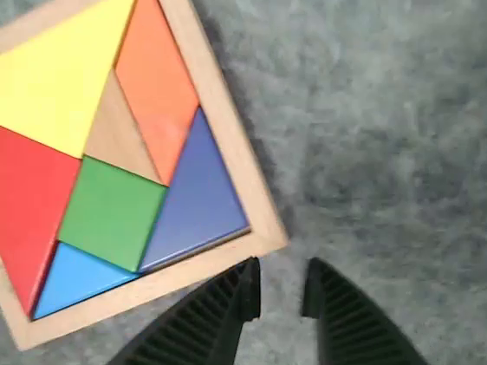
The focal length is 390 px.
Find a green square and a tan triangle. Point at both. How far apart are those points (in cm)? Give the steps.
Green square: at (114, 204), depth ≈ 15.5 cm
Tan triangle: at (114, 143), depth ≈ 15.4 cm
Offset in the image plane ≈ 2.4 cm
Depth offset = 15.5 - 15.4 = 0.1 cm
Distance = √(offset in the image plane² + depth offset²) = √(2.4² + 0.1²) = 2.4 cm
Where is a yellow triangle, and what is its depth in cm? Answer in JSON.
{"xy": [55, 74], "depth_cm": 15.6}
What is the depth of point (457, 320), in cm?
14.9
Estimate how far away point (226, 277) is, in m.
0.115
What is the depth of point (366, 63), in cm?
14.8
